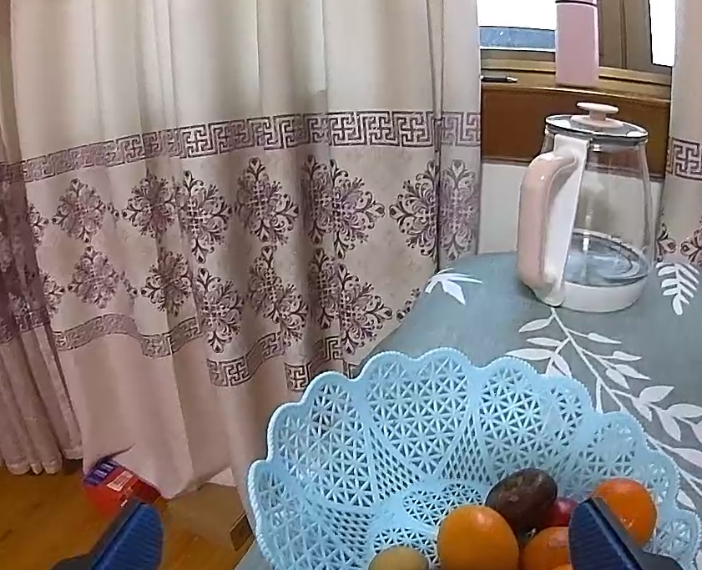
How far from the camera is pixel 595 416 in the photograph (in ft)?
0.89

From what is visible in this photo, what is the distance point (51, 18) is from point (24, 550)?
1283mm

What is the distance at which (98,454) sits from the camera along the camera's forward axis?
46.60 inches

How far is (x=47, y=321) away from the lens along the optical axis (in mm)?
1175

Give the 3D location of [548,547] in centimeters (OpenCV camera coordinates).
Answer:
(8.9, 11.5, 19.5)

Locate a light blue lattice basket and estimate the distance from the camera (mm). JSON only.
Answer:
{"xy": [366, 434], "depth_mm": 282}

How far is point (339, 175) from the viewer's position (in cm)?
74.0

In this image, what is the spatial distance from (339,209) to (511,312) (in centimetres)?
35.7

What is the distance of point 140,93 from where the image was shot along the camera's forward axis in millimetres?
867

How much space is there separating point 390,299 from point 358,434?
0.50 meters

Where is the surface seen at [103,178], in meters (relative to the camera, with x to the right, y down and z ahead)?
(-0.498, -0.231, 0.948)

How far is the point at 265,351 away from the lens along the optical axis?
0.91 m

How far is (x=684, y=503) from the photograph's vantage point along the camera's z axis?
0.808ft

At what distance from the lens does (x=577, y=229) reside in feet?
1.63

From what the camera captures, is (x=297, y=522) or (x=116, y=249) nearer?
(x=297, y=522)

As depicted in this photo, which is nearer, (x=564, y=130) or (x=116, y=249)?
(x=564, y=130)

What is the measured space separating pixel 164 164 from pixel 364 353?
517 millimetres

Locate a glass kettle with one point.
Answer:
(593,215)

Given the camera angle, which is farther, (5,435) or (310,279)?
(5,435)
